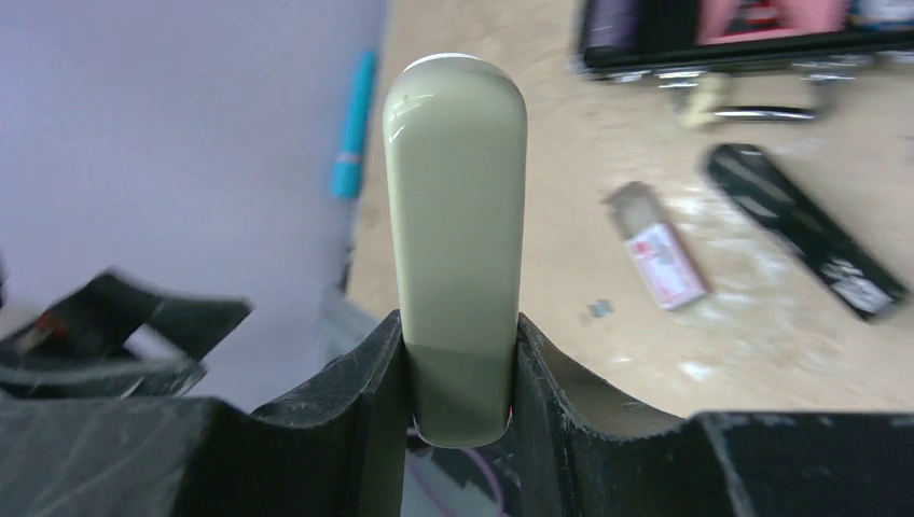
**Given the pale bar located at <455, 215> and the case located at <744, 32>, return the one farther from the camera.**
the case

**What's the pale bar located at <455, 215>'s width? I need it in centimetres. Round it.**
3 cm

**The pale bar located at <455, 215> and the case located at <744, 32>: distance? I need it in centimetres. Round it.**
36 cm

